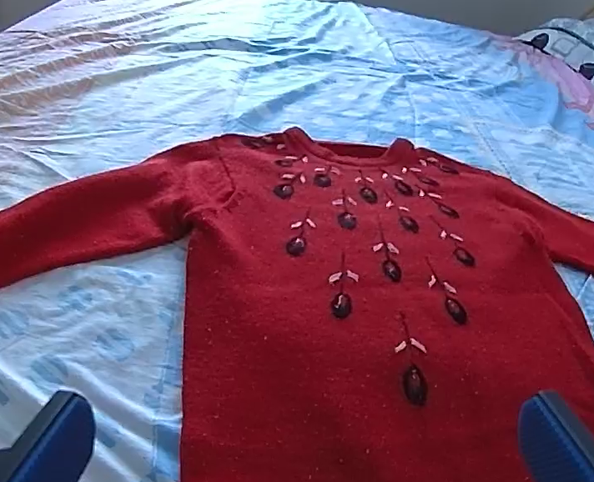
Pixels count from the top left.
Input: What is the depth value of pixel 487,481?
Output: approx. 303 millimetres
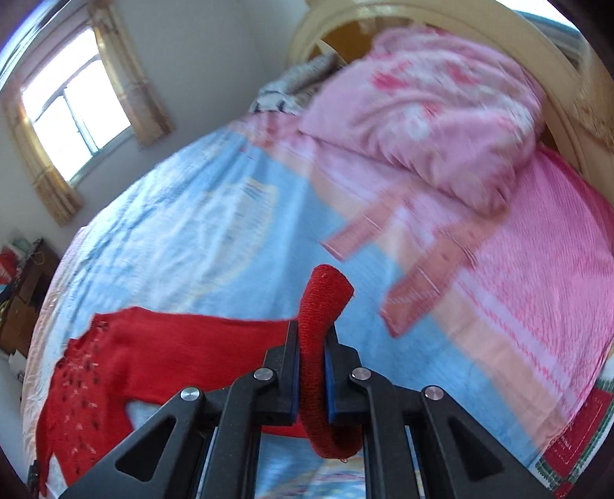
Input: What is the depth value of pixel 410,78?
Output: approx. 346 millimetres
